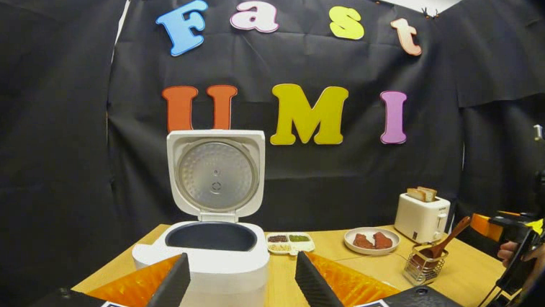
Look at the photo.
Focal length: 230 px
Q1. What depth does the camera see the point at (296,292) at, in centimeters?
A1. 42.0cm, roughly.

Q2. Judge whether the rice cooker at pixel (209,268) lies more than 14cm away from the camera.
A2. Yes

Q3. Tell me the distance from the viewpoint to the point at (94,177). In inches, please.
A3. About 27.6in from the camera.

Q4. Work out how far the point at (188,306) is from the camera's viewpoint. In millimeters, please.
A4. Somewhere near 261mm.

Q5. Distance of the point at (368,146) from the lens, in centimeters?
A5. Looks like 92.4cm.

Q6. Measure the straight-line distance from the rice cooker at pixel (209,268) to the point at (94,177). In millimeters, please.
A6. Close to 754mm.

